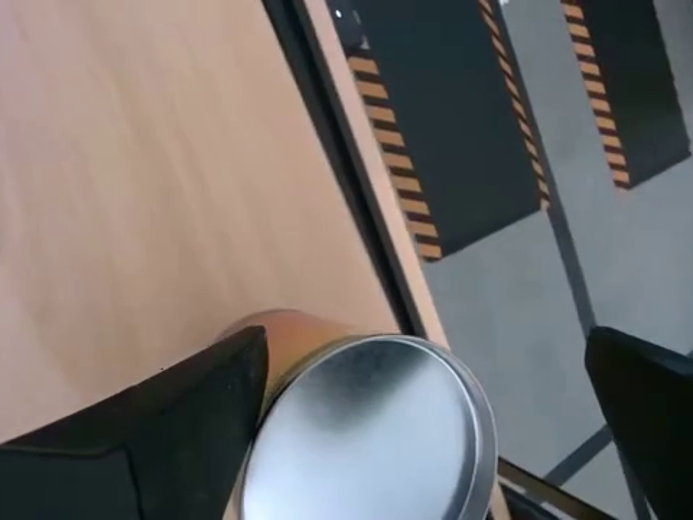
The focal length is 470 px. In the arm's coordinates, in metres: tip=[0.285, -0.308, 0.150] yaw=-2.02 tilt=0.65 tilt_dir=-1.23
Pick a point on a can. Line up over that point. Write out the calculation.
Can: pixel (365, 426)
Where the gripper would land: (389, 335)
Offset right in the picture ≈ -0.006 m
Offset up in the picture ≈ -0.025 m
Picture right, in the arm's axes = (cos(yaw), sin(yaw)) = (cos(-2.02), sin(-2.02)) = (-0.434, -0.901)
Picture up, in the arm's axes = (-sin(yaw), cos(yaw)) = (0.901, -0.434)
Move = offset right × picture right + offset up × picture up = -0.006 × (-0.434, -0.901) + (-0.025) × (0.901, -0.434) = (-0.020, 0.016) m
Goal = tip + move = (0.285, -0.308) + (-0.020, 0.016) = (0.265, -0.292) m
Distance to move = √((-0.020)² + 0.016²) = 0.026 m
Already lined up (within 0.02 m)? 0.026 ≥ 0.02, so no
